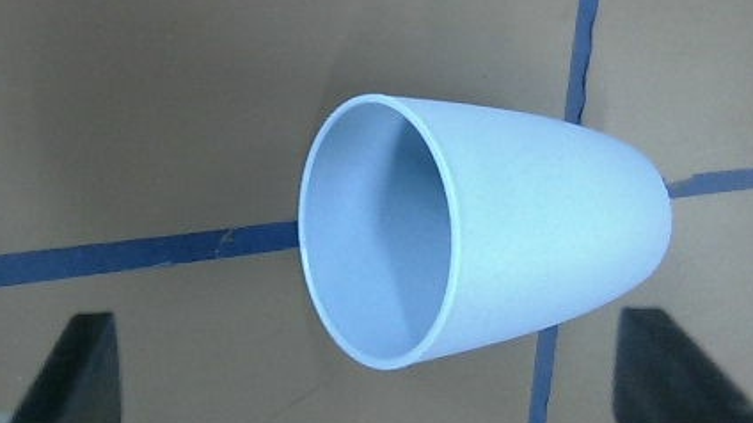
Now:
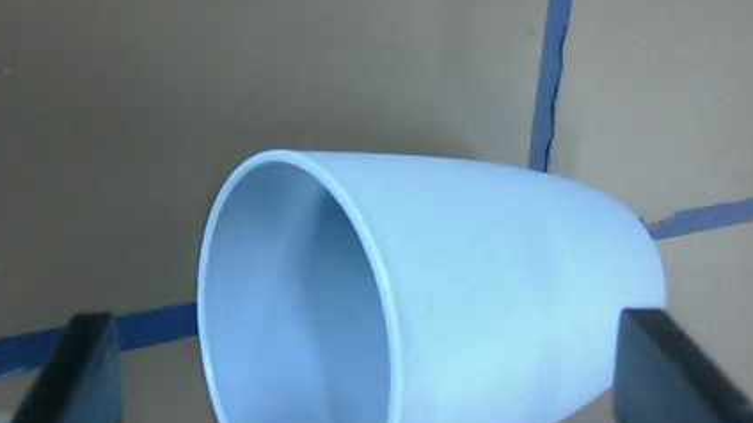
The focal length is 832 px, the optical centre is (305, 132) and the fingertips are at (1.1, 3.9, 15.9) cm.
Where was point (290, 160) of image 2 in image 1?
[380, 101]
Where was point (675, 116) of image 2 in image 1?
[692, 92]
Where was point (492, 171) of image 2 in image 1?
[537, 121]
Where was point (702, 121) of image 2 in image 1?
[716, 98]
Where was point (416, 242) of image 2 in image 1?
[477, 165]
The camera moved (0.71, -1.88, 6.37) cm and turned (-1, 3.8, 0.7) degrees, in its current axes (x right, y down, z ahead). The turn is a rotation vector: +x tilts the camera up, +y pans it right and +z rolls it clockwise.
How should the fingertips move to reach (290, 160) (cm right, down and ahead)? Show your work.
In image 1: (380, 101)
Lens distortion: small
With the camera's turn undone = (380, 101) rotated by (1, -3.8, -0.7) degrees = (324, 86)
Shift in y = 86 - 160 = -74 px
Pixels from centre = 86 - 132 = -46 px
Depth = (focal length · move down - pixels from centre · move ahead) / shift = (832 · (-1.88) - (-46) · 6.37) / (-74) = (-1564.16 - (-293.02)) / (-74) = -1271.14 / (-74) = 17.2 cm
Right of the camera = (x - centre x) · depth / focal length = (290 - 305) · 17.2 / 832 = -0.3 cm
Down from the camera = (y - centre y) · depth / focal length = (160 - 132) · 17.2 / 832 = 0.6 cm
From the fingertips = (right, down, depth) - fingertips = (-0.3, 0.6, 17.2) - (1.1, 3.9, 15.9) = (-1.4, -3.3, 1.3) cm
Between the fingers? no
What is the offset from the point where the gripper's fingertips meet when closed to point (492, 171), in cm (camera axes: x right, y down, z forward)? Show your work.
In image 1: (537, 121)
Lens distortion: small
With the camera's turn undone = (537, 121) rotated by (1, -3.8, -0.7) degrees = (478, 104)
Shift in y = 104 - 171 = -67 px
Pixels from centre = 104 - 132 = -28 px
Depth = (focal length · move down - pixels from centre · move ahead) / shift = (832 · (-1.88) - (-28) · 6.37) / (-67) = (-1564.16 - (-178.36)) / (-67) = -1385.8 / (-67) = 20.7 cm
Right of the camera = (x - centre x) · depth / focal length = (492 - 305) · 20.7 / 832 = 4.7 cm
Down from the camera = (y - centre y) · depth / focal length = (171 - 132) · 20.7 / 832 = 1.0 cm
From the fingertips = (right, down, depth) - fingertips = (4.7, 1.0, 20.7) - (1.1, 3.9, 15.9) = (3.6, -2.9, 4.8) cm
Between the fingers? no
